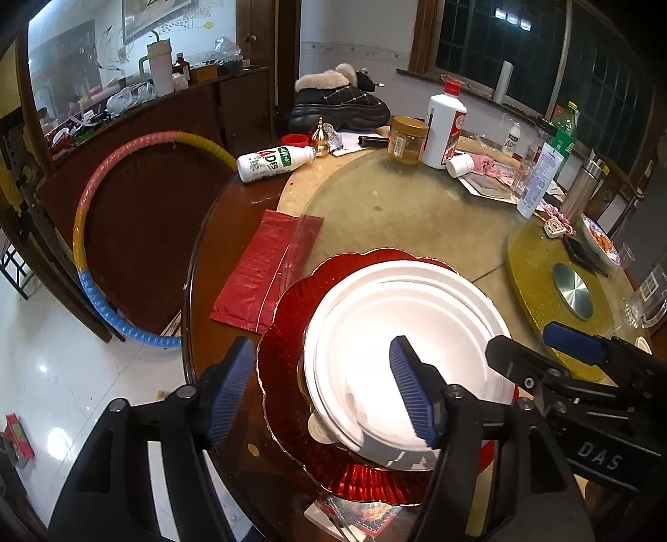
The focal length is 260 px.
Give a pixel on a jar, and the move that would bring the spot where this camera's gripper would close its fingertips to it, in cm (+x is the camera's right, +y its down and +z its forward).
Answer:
(407, 139), offset (15.9, -28.2, 28.1)

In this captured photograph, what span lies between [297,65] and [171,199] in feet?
3.810

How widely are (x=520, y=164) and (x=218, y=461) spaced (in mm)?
728

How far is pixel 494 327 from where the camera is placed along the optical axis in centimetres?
16.1

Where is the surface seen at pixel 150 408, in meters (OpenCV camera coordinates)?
(-0.060, 0.047, 0.066)

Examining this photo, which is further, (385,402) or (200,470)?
(385,402)

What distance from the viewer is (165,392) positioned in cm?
84.7

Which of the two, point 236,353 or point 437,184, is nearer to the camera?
point 236,353

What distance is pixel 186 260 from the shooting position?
1098 millimetres

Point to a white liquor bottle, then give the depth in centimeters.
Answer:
(444, 125), 38.6 centimeters

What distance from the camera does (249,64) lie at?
3.505ft

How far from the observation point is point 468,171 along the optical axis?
424 mm

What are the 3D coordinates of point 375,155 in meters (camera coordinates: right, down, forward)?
(0.115, -0.250, 0.499)

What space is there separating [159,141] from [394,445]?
42.98 inches

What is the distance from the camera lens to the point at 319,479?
0.113m

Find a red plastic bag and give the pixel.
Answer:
[267, 267]

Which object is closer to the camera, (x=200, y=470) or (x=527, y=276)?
(x=200, y=470)

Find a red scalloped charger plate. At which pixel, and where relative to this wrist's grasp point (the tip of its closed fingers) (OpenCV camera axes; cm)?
[292,317], offset (-2.1, -0.2, 5.6)

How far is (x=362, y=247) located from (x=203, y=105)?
1.091 metres

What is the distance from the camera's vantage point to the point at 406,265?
19.4cm

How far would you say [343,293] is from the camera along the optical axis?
0.182m

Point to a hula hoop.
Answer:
(104, 233)
